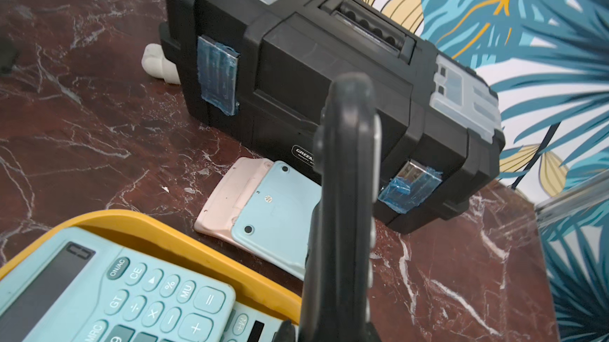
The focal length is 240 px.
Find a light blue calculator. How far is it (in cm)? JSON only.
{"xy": [272, 225], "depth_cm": 27.2}
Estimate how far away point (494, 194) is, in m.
0.539
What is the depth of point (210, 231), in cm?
27.3
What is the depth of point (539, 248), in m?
0.500
